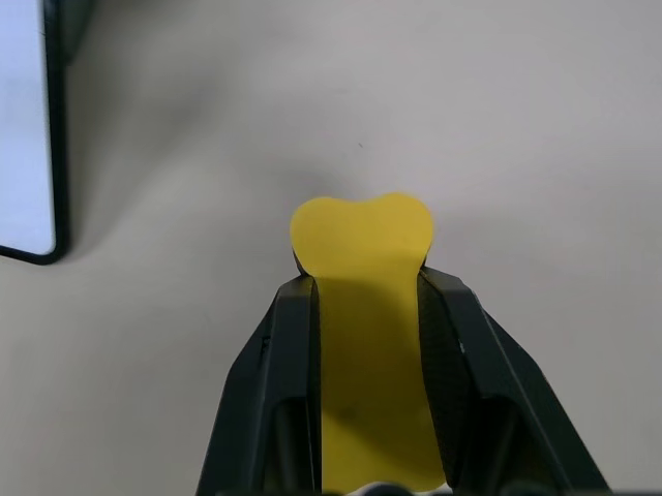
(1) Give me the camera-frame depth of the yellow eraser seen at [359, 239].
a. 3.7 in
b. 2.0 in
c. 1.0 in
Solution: a
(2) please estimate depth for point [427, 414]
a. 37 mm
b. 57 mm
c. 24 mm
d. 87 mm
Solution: d
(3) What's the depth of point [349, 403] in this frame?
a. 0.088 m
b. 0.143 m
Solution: a
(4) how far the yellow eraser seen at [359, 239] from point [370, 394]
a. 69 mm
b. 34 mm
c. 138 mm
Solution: b
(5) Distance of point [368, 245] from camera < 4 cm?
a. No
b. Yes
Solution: a
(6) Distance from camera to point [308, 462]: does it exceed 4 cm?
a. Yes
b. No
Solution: a
